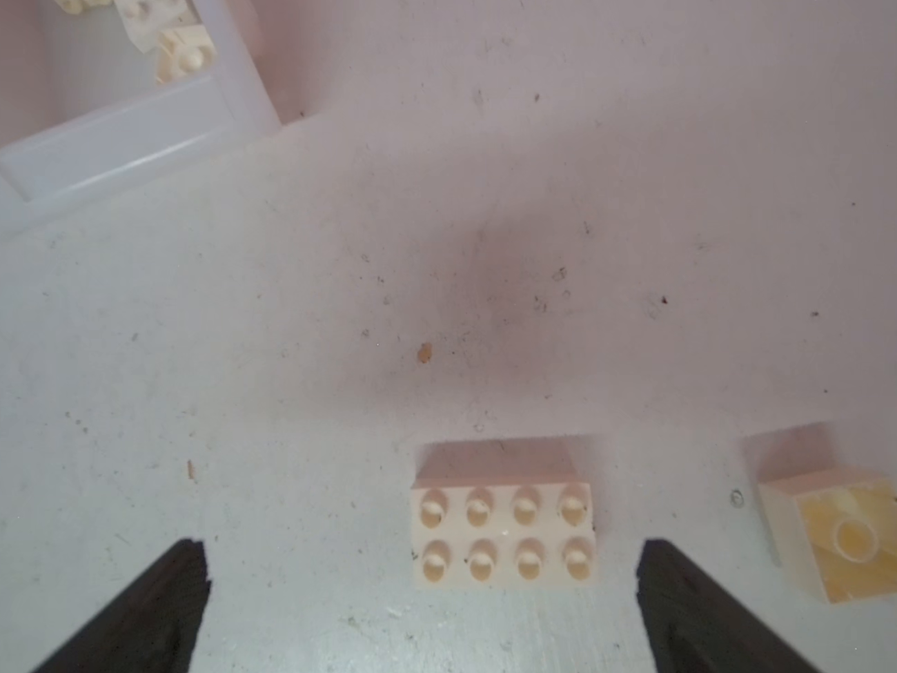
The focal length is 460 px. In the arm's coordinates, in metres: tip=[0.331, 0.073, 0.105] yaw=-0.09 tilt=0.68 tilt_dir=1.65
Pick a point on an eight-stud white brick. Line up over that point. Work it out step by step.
Eight-stud white brick: at (503, 535)
Where the gripper would land: (438, 496)
Gap right in the picture ≈ 0.022 m
Gap up in the picture ≈ -0.012 m
Picture right, in the arm's axes = (cos(yaw), sin(yaw)) = (cos(-0.09), sin(-0.09)) = (0.996, -0.090)
Picture up, in the arm's axes = (-sin(yaw), cos(yaw)) = (0.090, 0.996)
Move = gap right * picture right + gap up * picture up = 0.022 * (0.996, -0.090) + (-0.012) * (0.090, 0.996) = (0.021, -0.014) m
Target = tip + move = (0.331, 0.073) + (0.021, -0.014) = (0.352, 0.059) m
Length of the move = sqrt(0.021^2 + (-0.014)^2) = 0.025 m
Lined up before moving (within 0.02 m)? 0.025 >= 0.02, so no
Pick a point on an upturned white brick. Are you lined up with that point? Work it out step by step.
Upturned white brick: at (841, 535)
Where the gripper would land: (438, 496)
Gap right in the picture ≈ 0.128 m
Gap up in the picture ≈ -0.009 m
Picture right, in the arm's axes = (cos(yaw), sin(yaw)) = (cos(-0.09), sin(-0.09)) = (0.996, -0.090)
Picture up, in the arm's axes = (-sin(yaw), cos(yaw)) = (0.090, 0.996)
Move = gap right * picture right + gap up * picture up = 0.128 * (0.996, -0.090) + (-0.009) * (0.090, 0.996) = (0.127, -0.020) m
Target = tip + move = (0.331, 0.073) + (0.127, -0.020) = (0.458, 0.053) m
Length of the move = sqrt(0.127^2 + (-0.020)^2) = 0.129 m
Lined up (within 0.02 m)? 0.129 >= 0.02, so no
